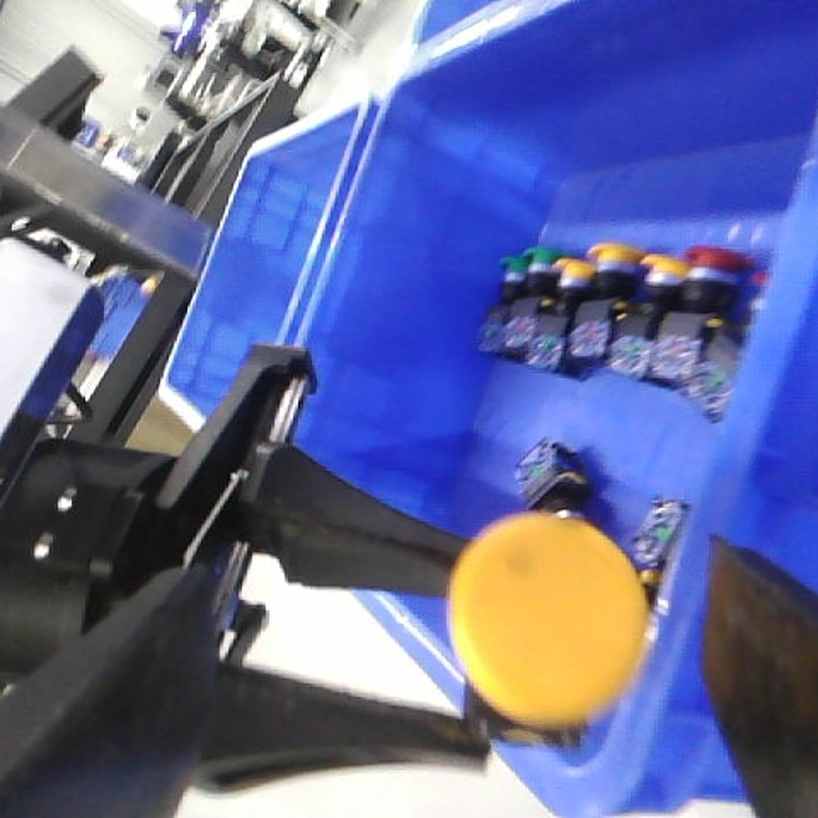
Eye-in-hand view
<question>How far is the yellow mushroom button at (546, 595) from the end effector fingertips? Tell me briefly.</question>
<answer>Around 1.6 inches, I'd say.</answer>
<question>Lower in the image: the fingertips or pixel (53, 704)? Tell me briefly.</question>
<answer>In the image, pixel (53, 704) appears lower than the fingertips.</answer>
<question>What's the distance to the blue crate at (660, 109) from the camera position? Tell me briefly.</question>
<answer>Somewhere near 19.3 inches.</answer>
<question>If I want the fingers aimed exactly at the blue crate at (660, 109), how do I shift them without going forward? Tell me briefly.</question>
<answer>Slide 5.0 inches to the right and 2.1 inches up.</answer>
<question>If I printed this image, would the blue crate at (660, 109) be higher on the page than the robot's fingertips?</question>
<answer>Yes.</answer>
